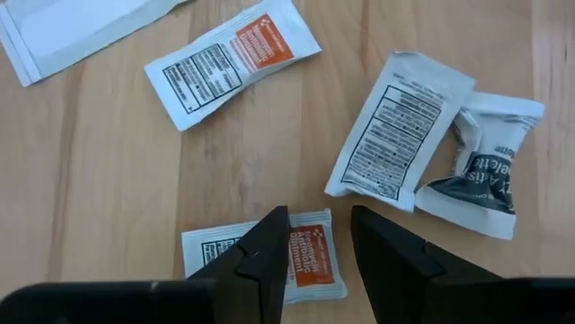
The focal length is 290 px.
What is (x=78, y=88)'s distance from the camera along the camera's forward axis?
4.39 inches

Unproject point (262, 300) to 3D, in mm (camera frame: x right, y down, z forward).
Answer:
(-6, 28, 61)

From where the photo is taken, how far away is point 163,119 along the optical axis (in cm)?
11.1

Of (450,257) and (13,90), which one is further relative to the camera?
(13,90)

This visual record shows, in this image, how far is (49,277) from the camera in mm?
109

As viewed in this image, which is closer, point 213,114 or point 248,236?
point 248,236

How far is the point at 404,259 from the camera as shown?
0.217 feet

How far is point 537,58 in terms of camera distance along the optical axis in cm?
11.1

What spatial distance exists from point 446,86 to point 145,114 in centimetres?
11.1

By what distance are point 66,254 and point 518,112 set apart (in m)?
0.172

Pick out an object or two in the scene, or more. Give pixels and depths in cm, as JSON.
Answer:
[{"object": "small packet", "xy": [309, 265], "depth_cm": 10.7}]

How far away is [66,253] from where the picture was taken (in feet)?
0.359

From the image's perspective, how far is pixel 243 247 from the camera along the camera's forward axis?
0.073 meters

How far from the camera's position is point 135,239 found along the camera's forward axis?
0.359ft

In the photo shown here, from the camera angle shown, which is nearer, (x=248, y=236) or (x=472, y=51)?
(x=248, y=236)

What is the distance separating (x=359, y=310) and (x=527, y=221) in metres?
0.072

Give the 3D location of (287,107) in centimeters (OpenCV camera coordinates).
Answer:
(-0.1, -2.2, 11.1)

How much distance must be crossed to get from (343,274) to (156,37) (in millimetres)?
115
